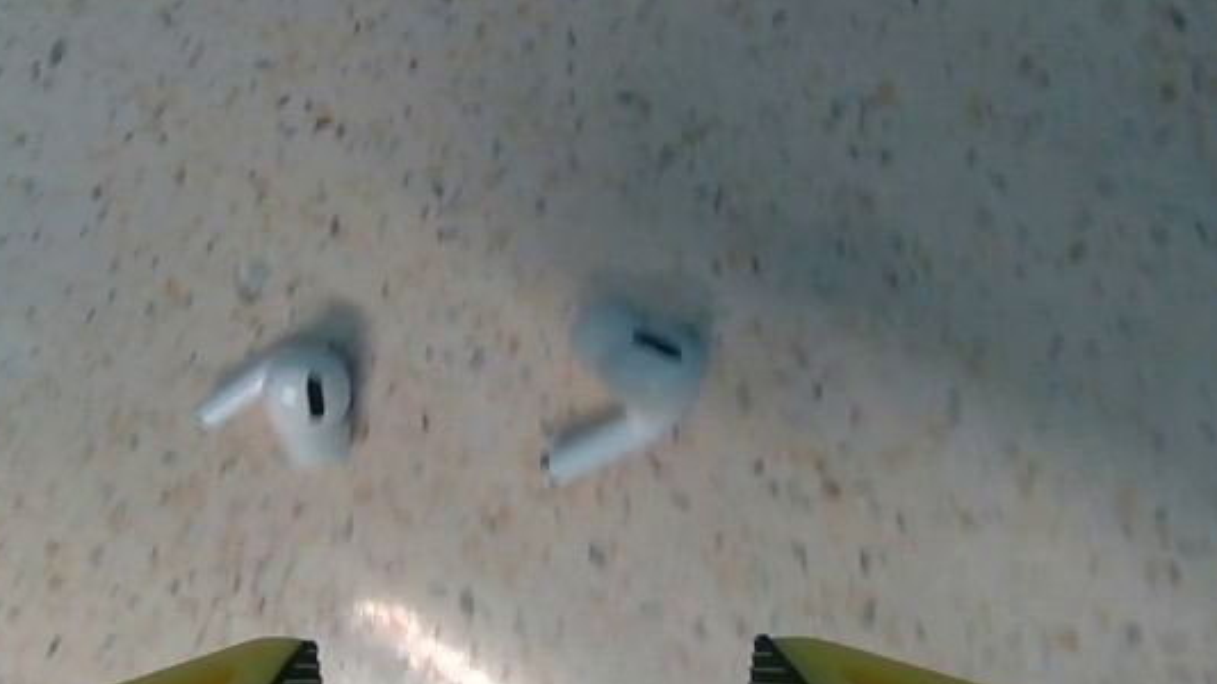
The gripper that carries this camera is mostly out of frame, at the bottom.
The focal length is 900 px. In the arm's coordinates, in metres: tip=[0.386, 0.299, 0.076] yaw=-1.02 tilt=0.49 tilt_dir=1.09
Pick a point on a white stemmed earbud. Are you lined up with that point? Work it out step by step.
White stemmed earbud: pixel (301, 381)
Where the gripper would land: (628, 536)
Offset right in the image ≈ -0.054 m
Offset up in the image ≈ 0.027 m
Image right, in the arm's axes = (cos(yaw), sin(yaw)) = (cos(-1.02), sin(-1.02)) = (0.523, -0.852)
Image up, in the arm's axes = (-sin(yaw), cos(yaw)) = (0.852, 0.523)
Move = offset right × image right + offset up × image up = -0.054 × (0.523, -0.852) + 0.027 × (0.852, 0.523) = (-0.005, 0.060) m
Goal = tip + move = (0.386, 0.299) + (-0.005, 0.060) = (0.381, 0.359) m
Distance to move = √((-0.005)² + 0.060²) = 0.060 m
Lined up (within 0.02 m)? 0.060 ≥ 0.02, so no
